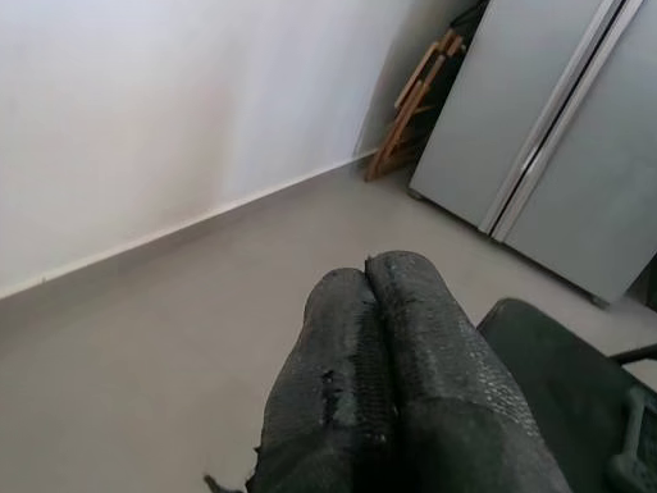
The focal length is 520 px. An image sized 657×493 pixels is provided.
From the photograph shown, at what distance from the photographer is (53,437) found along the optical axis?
88.7 centimetres

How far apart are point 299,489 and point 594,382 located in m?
0.897

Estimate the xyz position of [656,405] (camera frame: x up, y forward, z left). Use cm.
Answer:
(-24.4, 80.3, -50.5)

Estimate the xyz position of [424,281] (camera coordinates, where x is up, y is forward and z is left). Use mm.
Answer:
(-6, 83, -15)

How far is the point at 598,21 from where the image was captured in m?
1.481

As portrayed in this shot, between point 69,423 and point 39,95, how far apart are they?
54.9 cm

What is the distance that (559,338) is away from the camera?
892mm

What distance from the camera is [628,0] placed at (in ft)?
4.712

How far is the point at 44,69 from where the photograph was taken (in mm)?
819

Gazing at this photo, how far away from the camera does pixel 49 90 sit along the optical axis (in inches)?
33.21

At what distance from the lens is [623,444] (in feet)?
2.433

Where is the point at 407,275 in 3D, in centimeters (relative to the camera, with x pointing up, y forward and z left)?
(-0.5, 8.4, -1.3)

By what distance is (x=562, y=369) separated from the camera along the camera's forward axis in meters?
0.836

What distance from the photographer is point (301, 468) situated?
0.070m

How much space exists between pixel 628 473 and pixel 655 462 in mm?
53
